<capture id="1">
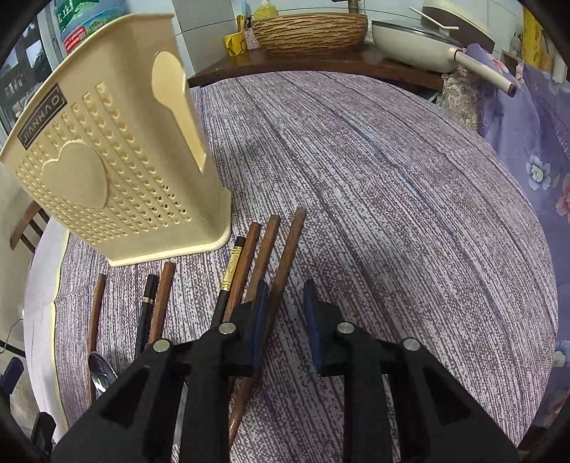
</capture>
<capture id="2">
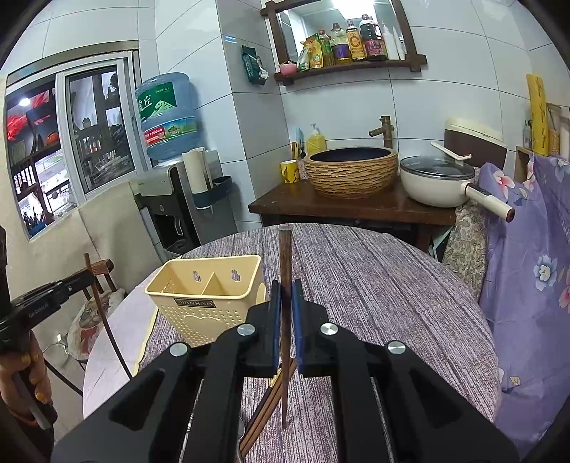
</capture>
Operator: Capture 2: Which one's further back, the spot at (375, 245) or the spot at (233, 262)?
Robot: The spot at (375, 245).
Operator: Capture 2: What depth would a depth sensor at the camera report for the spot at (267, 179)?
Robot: 100.7 cm.
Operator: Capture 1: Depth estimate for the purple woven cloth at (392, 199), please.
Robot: 16.0 cm.
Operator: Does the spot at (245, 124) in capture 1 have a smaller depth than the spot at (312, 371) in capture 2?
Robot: No.
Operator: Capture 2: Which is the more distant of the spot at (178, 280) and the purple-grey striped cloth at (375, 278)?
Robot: The purple-grey striped cloth at (375, 278).
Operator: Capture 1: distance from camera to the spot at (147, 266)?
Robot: 15.5 cm.
